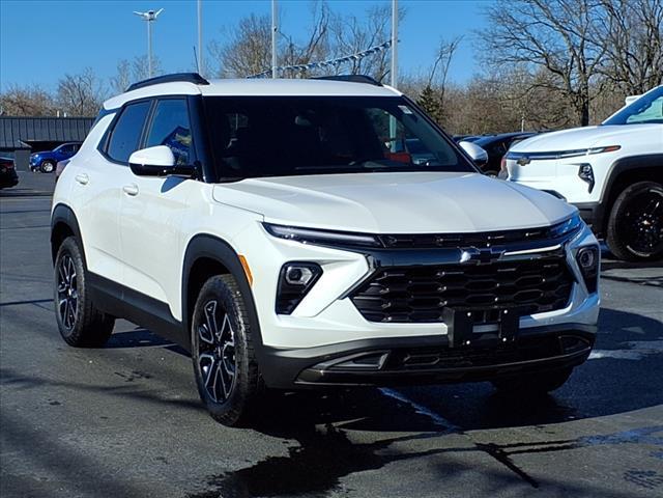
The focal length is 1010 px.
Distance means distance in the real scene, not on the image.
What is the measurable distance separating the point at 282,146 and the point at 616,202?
19.4 feet

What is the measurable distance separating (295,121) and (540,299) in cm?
196

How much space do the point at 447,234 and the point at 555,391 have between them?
184cm

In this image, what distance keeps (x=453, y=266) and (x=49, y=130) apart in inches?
2527

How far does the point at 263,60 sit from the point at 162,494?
46040mm

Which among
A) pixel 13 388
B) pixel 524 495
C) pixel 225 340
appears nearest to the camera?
pixel 524 495

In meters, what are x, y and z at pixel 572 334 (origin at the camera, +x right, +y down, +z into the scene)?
(1.17, 0.42, 4.93)

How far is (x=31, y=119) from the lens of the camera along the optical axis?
213 feet

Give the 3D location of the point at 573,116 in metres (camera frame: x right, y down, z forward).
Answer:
(9.48, -5.18, 39.62)

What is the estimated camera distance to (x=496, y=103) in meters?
46.3

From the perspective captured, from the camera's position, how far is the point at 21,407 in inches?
227

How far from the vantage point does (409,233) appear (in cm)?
454

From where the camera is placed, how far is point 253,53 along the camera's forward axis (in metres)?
49.3

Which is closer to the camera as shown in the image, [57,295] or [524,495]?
[524,495]

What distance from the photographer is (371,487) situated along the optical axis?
438 centimetres

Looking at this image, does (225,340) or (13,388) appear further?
(13,388)

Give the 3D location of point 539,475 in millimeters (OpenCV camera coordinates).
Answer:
(924, 1006, 4496)

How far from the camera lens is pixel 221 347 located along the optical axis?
518 centimetres

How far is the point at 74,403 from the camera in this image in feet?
19.3

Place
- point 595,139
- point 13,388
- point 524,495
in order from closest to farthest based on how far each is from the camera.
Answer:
point 524,495 → point 13,388 → point 595,139

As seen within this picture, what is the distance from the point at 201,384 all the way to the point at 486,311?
1636mm

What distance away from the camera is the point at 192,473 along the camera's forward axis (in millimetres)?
4586

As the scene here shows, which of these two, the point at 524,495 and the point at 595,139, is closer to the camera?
the point at 524,495
